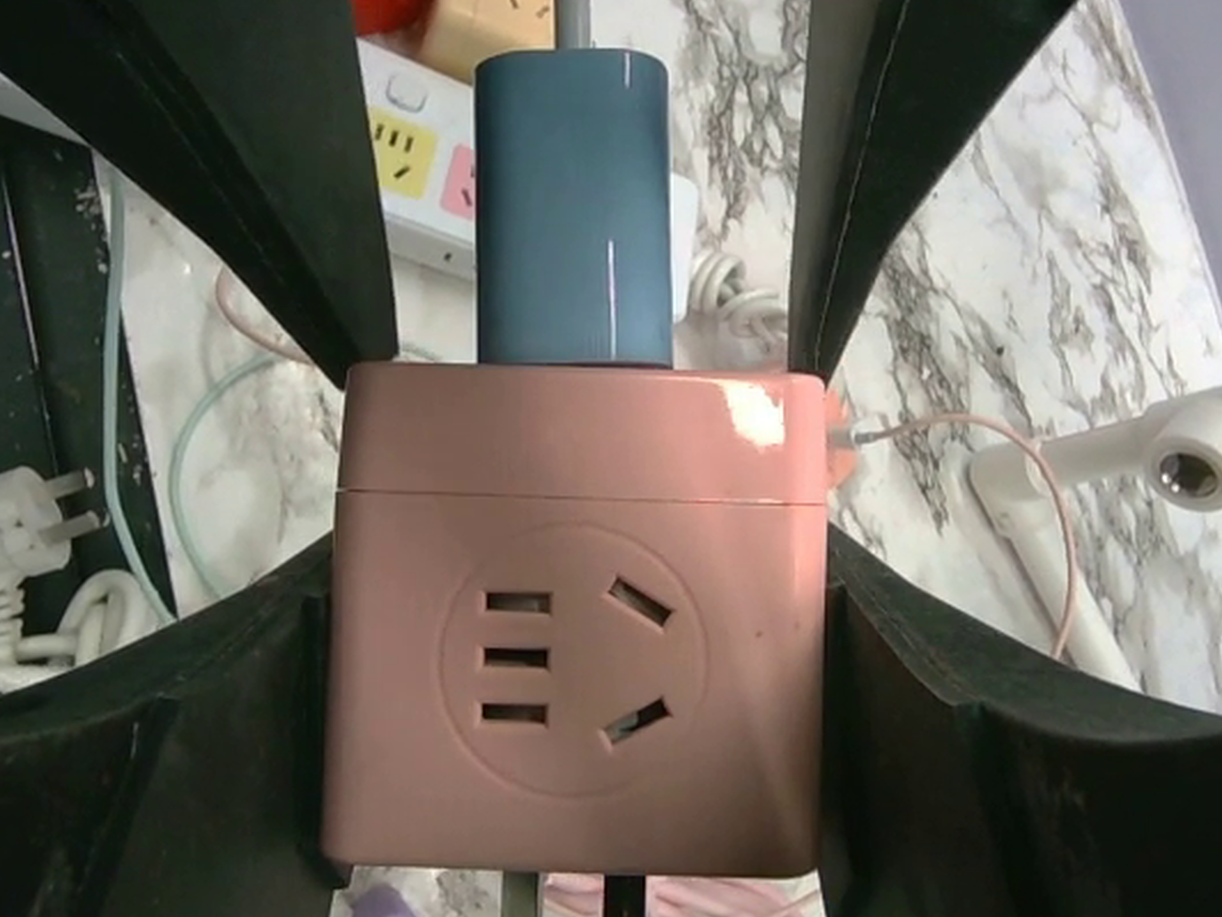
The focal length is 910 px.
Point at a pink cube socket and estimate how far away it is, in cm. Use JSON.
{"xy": [579, 566], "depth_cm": 10.4}
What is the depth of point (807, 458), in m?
0.106
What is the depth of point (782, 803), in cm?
10.1
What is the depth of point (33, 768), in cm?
5.6
